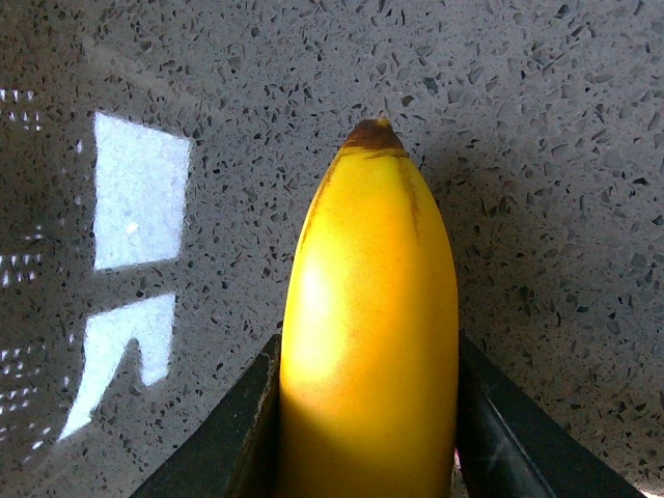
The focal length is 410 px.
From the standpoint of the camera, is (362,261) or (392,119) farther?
(392,119)

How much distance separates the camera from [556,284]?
0.096 metres

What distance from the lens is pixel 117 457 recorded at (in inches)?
4.97

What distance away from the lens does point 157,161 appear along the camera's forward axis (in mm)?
116

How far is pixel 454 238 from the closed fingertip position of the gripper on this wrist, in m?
0.034

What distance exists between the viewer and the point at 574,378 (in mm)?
97

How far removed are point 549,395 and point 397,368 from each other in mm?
53

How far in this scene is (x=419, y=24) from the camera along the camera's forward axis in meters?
0.099

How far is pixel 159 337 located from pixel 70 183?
0.176ft

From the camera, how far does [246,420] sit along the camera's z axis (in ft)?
0.222

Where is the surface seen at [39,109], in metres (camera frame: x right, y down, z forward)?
(-0.088, -0.044, 0.123)

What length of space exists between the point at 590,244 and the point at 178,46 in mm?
117

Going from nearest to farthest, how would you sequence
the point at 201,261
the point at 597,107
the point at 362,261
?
the point at 362,261 → the point at 597,107 → the point at 201,261

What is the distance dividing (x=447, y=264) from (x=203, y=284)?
7.0 centimetres

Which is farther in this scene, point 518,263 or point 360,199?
point 518,263

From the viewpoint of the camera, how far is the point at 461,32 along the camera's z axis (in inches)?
3.82

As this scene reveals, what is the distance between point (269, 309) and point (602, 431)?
0.086 metres

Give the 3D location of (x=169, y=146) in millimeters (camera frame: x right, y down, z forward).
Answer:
(-45, -30, 115)

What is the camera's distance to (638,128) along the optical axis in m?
0.090

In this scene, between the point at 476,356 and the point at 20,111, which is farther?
the point at 20,111

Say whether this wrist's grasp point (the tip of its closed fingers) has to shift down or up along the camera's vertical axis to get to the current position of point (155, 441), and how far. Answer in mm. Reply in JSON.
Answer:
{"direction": "down", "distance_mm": 34}

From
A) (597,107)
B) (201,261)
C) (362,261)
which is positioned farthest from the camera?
(201,261)

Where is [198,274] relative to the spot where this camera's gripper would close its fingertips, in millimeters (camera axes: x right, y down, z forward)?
(-45, -17, 16)

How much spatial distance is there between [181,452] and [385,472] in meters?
0.033

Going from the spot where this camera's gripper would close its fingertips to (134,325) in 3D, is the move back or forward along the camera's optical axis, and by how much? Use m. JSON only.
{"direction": "forward", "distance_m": 0.021}

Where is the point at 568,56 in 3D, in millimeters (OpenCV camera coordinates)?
(53, -45, 92)

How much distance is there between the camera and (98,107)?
0.119 m
